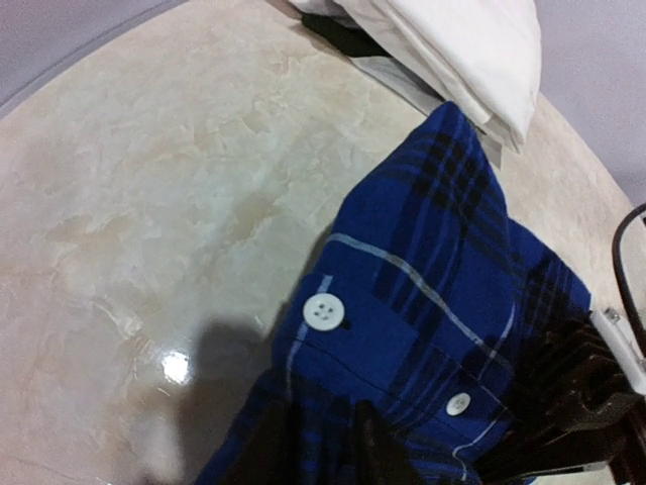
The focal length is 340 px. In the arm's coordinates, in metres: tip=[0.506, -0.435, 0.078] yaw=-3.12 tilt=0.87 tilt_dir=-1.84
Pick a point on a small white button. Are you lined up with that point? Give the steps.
Small white button: at (324, 312)
Where the gripper would land if it went straight down: (321, 415)
Offset right in the picture ~ -0.001 m
Offset up in the picture ~ 0.030 m
Picture right, in the arm's axes = (cos(yaw), sin(yaw)) = (cos(-3.12), sin(-3.12)) = (-1.000, -0.022)
Picture up, in the arm's axes = (-sin(yaw), cos(yaw)) = (0.022, -1.000)
Move = offset right * picture right + offset up * picture up = -0.001 * (-1.000, -0.022) + 0.030 * (0.022, -1.000) = (0.002, -0.030) m
New position = tip + move = (0.506, -0.435) + (0.002, -0.030) = (0.508, -0.465) m
Distance to move = sqrt(0.002**2 + (-0.030)**2) = 0.030 m
Lined up (within 0.02 m)? 0.030 >= 0.02, so no
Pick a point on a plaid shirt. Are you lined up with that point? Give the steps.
Plaid shirt: at (447, 288)
Where the gripper would land if it went straight down: (321, 415)
Offset right in the picture ~ 0.048 m
Offset up in the picture ~ 0.042 m
Picture right, in the arm's axes = (cos(yaw), sin(yaw)) = (cos(-3.12), sin(-3.12)) = (-1.000, -0.022)
Picture up, in the arm's axes = (-sin(yaw), cos(yaw)) = (0.022, -1.000)
Move = offset right * picture right + offset up * picture up = 0.048 * (-1.000, -0.022) + 0.042 * (0.022, -1.000) = (-0.047, -0.043) m
New position = tip + move = (0.506, -0.435) + (-0.047, -0.043) = (0.459, -0.478) m
Distance to move = sqrt((-0.047)**2 + (-0.043)**2) = 0.064 m
Lined up (within 0.02 m)? 0.064 >= 0.02, so no
